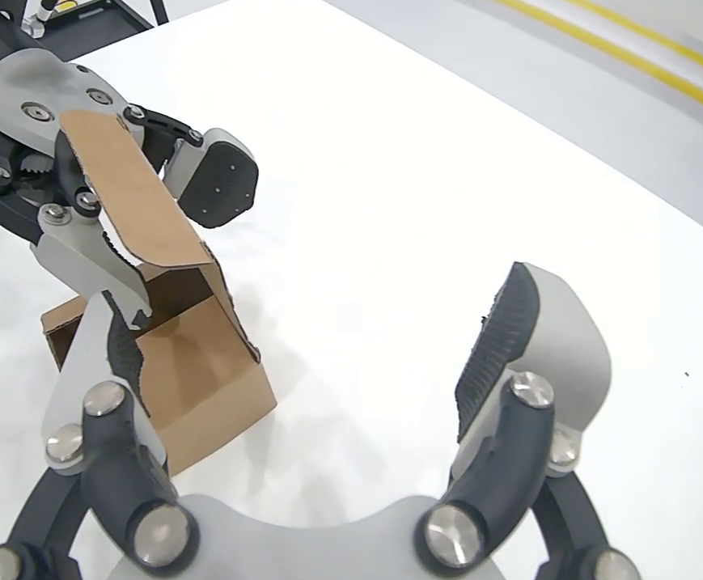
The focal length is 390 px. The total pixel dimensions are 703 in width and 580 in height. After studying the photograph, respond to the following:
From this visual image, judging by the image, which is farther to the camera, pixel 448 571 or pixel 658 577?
pixel 658 577

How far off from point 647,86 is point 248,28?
1683 mm

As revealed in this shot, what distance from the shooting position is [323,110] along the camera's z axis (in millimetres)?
381

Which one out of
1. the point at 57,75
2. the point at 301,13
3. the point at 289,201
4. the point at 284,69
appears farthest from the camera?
the point at 301,13

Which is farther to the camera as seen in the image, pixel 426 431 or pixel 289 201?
pixel 289 201

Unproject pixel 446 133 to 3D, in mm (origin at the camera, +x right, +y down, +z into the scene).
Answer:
(89, -146, 373)

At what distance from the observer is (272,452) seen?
9.38 inches

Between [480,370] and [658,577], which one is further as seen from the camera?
[658,577]

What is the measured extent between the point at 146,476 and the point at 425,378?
8.48 inches

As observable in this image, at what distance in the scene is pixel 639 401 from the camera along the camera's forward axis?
0.266 meters

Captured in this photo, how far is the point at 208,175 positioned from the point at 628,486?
0.306m

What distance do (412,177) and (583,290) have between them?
0.526ft

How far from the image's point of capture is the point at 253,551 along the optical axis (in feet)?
0.206

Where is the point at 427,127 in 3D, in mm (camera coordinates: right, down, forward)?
(71, -152, 375)

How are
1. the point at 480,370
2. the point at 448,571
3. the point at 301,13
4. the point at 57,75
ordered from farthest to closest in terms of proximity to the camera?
the point at 301,13 > the point at 57,75 > the point at 480,370 > the point at 448,571

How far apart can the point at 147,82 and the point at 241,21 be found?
0.156m

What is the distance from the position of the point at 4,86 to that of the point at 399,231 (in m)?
0.256

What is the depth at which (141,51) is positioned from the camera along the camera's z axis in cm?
41.9

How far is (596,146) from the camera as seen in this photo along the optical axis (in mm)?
1293

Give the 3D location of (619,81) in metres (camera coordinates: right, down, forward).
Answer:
(1.030, -0.786, 1.467)

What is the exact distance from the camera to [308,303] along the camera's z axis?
0.284 meters

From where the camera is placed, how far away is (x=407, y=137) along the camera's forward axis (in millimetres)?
368

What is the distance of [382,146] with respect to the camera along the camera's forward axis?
361 mm
